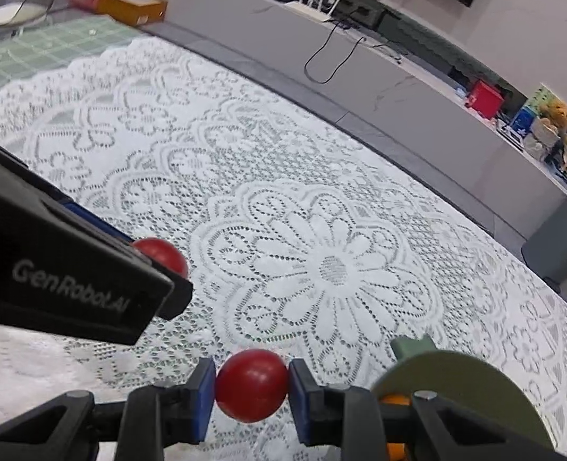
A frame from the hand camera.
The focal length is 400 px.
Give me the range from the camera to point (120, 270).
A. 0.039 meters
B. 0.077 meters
B. 0.077 meters
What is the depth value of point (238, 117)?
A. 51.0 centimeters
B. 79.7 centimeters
A. 51.0 centimeters
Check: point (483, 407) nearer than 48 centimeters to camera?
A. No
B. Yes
B. Yes
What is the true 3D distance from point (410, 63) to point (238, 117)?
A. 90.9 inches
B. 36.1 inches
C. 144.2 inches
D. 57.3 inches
D. 57.3 inches
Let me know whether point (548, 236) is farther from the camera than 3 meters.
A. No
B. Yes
A. No
